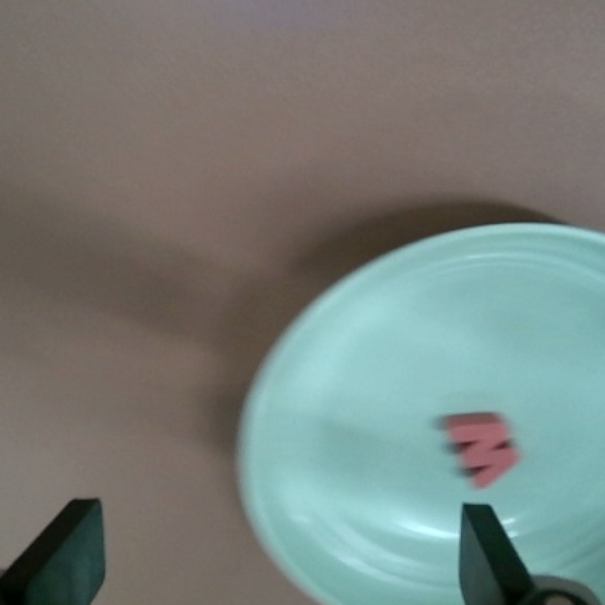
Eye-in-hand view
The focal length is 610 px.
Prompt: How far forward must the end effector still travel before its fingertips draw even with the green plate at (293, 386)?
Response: The green plate at (293, 386) is 78 mm ahead.

